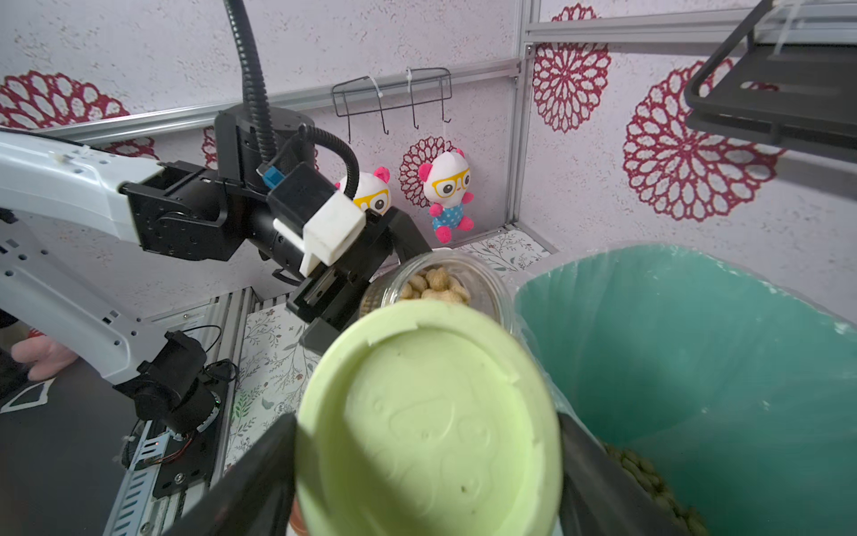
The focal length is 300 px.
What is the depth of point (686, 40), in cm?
38.6
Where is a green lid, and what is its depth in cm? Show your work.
Location: (426, 447)
Edges: (297, 418), (556, 418)
Apparent span = 556 - 297 = 259 px
Physical span ≈ 7.1 cm
Distance from the camera = focal length * physical span / apparent span = 300 * 7.1 / 259 = 8.2 cm
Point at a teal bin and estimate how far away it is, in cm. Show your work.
Location: (700, 369)
Edges: (686, 249), (686, 505)
Apparent span = 505 - 249 = 256 px
Physical span ≈ 24.1 cm
Distance from the camera = focal length * physical span / apparent span = 300 * 24.1 / 256 = 28.2 cm
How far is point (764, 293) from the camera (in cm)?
24.2
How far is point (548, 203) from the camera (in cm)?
76.1
